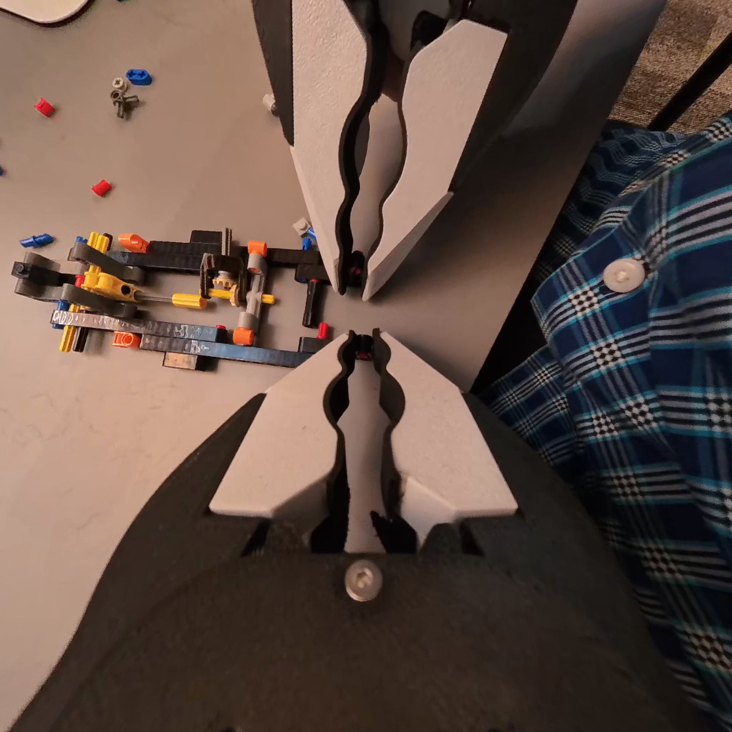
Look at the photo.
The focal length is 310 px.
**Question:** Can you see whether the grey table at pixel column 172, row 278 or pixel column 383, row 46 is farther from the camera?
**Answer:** the grey table at pixel column 172, row 278

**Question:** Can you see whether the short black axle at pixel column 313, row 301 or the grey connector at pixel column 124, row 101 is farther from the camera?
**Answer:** the grey connector

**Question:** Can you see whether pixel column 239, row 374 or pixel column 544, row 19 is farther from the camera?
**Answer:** pixel column 239, row 374

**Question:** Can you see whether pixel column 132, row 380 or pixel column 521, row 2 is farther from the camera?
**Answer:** pixel column 132, row 380

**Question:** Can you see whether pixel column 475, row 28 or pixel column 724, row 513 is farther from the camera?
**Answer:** pixel column 475, row 28

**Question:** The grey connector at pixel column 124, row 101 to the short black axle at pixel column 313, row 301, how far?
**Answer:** 188 millimetres

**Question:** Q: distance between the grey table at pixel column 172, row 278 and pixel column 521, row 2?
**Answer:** 190 millimetres

